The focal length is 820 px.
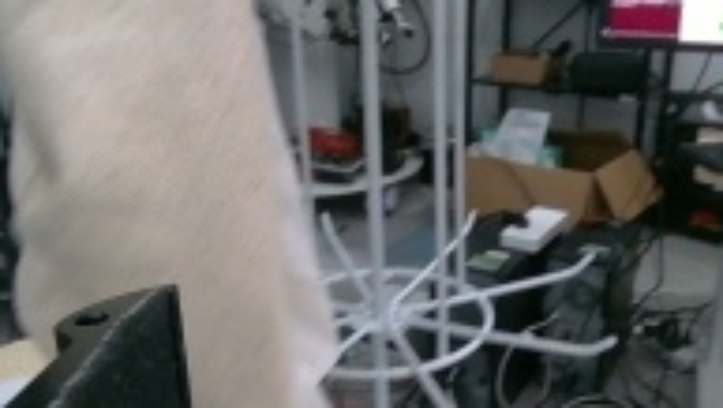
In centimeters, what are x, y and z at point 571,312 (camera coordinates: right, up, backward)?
(46.6, -24.1, -176.3)

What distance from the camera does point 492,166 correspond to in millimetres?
2725

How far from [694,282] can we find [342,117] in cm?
171.2

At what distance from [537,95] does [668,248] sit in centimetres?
85.1

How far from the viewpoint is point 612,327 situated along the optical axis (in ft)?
6.059

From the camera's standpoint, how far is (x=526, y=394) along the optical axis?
178.6cm

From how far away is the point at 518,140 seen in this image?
2.802m

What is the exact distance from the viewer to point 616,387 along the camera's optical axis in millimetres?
1883

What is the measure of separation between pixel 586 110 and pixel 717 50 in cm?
151.0

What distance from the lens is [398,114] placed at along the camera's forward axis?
351.4 centimetres

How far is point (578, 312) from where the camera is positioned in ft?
5.768

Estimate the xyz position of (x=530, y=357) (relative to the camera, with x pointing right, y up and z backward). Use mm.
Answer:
(385, -350, -1809)

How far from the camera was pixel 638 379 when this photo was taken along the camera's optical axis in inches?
75.51

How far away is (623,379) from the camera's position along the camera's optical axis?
1919 mm

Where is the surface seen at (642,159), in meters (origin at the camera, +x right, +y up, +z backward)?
(0.979, 0.155, -2.791)
